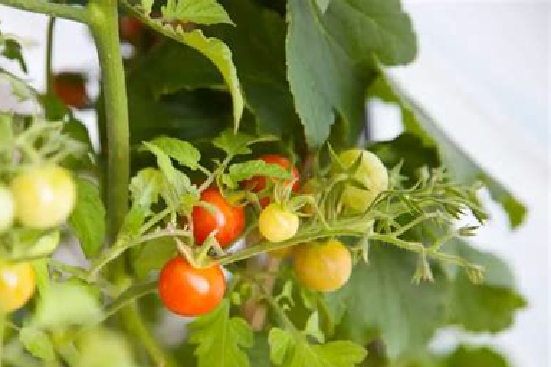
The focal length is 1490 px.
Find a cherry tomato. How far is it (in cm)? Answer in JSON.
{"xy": [0, 279], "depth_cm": 49.7}
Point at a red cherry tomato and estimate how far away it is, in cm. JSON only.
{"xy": [190, 287], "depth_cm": 60.0}
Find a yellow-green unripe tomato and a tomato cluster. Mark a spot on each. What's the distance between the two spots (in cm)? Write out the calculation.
Yellow-green unripe tomato: at (43, 196), depth ≈ 46.9 cm
Tomato cluster: at (274, 228), depth ≈ 58.4 cm
Difference across the image ≈ 7.8 cm
Depth difference = 58.4 - 46.9 = 11.5 cm
Total distance = sqrt(difference across the image^2 + depth difference^2) = sqrt(7.8^2 + 11.5^2) = 13.9 cm
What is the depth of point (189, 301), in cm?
60.3
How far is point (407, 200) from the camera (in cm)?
59.4
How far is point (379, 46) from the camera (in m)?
0.729
